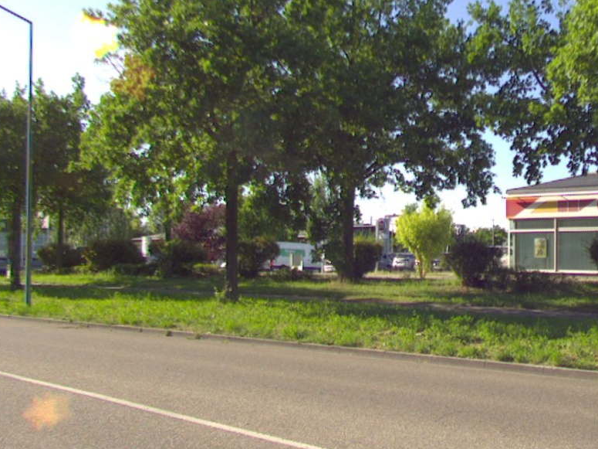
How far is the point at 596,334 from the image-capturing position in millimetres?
12312

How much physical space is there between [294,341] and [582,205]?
22661 millimetres

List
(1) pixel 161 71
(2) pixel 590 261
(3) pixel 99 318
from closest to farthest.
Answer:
1. (1) pixel 161 71
2. (3) pixel 99 318
3. (2) pixel 590 261

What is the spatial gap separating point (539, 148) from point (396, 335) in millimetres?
9258

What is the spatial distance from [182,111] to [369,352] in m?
7.47

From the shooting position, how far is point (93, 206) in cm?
4653

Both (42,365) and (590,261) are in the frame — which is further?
(590,261)

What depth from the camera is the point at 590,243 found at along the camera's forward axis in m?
22.0

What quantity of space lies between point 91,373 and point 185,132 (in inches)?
384

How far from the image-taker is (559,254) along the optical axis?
3478cm

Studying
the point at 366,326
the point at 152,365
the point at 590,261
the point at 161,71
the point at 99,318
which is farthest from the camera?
the point at 590,261

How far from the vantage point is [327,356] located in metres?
13.1

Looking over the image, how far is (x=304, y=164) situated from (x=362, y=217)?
1868mm

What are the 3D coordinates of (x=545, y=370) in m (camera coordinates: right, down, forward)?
(3.54, 2.04, 10.68)

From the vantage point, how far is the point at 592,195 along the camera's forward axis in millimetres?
32776

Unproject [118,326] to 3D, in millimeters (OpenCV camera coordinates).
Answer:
(-4090, 2307, 18759)

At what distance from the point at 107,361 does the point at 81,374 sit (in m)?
1.56

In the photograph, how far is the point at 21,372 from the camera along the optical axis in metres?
11.2

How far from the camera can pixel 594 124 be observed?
59.6 feet

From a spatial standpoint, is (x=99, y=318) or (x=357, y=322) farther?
(x=99, y=318)

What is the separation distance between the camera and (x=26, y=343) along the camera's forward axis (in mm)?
15869

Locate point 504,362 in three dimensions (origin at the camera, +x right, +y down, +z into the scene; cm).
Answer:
(311, 203, 1130)
